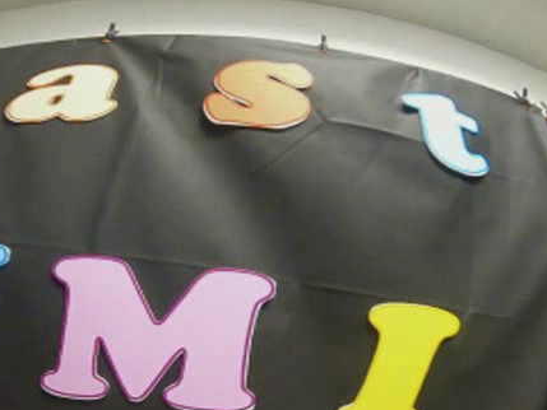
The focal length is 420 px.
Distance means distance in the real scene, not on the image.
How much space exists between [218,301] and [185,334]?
0.089m

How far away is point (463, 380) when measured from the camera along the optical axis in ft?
2.266

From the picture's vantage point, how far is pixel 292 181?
2.470 ft

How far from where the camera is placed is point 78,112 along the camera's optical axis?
0.782 metres

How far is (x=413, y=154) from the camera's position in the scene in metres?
0.810

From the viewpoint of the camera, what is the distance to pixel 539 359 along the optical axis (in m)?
0.723

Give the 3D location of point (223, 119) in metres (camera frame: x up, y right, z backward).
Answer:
(0.196, -0.090, -0.790)

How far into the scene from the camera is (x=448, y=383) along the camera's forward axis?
685 millimetres

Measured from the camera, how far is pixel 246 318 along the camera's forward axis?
67.9 cm

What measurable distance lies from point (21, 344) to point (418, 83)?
1.056 m

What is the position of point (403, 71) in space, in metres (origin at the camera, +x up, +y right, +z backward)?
(0.369, 0.306, -0.885)

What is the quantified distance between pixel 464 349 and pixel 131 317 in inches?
25.55

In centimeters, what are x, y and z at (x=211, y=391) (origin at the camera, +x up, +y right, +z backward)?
(-36.7, -10.4, -63.4)

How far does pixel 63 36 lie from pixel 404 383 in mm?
1179

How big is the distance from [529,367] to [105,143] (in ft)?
3.405

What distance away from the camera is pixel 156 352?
2.110 feet

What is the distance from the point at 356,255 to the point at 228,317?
0.865 feet

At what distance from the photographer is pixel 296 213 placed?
0.740m
